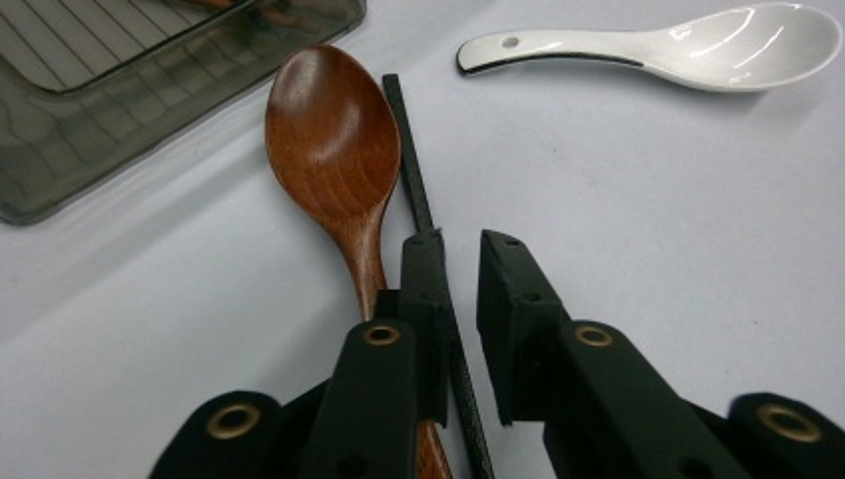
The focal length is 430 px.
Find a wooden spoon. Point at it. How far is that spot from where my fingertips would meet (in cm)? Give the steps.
Where the fingertips would meet: at (459, 268), depth ≈ 11.4 cm
Wooden spoon: at (333, 134), depth ≈ 14.0 cm
Ahead = object depth − fingertip depth = 14.0 − 11.4 = 2.6 cm
Right of the fingertips ≈ -3.8 cm
Down from the fingertips ≈ -4.1 cm
Straight-line distance = √(ahead² + right² + down²) = √(2.6² + (-3.8)² + (-4.1)²) = 6.2 cm
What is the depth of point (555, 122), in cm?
16.0
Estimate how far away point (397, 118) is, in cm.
15.6
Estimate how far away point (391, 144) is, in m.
0.140
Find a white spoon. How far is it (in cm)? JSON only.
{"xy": [756, 46], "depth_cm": 16.3}
